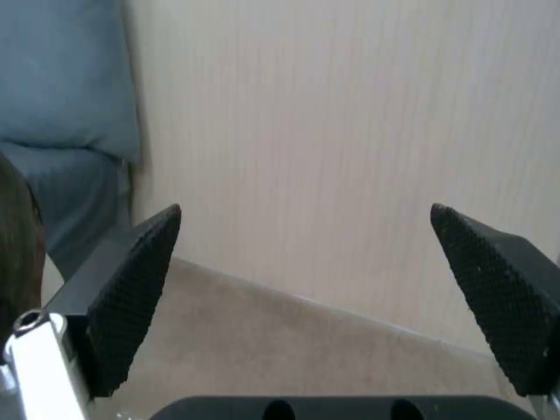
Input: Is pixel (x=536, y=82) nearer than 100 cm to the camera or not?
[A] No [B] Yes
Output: [B]
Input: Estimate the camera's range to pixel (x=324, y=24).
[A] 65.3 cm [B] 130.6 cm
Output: [A]
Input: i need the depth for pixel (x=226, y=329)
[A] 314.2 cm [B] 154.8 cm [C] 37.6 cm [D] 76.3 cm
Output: [D]
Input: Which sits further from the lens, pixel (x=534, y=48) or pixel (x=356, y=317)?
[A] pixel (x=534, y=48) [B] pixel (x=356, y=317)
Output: [B]
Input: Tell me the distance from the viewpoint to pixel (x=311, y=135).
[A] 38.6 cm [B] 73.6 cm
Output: [B]
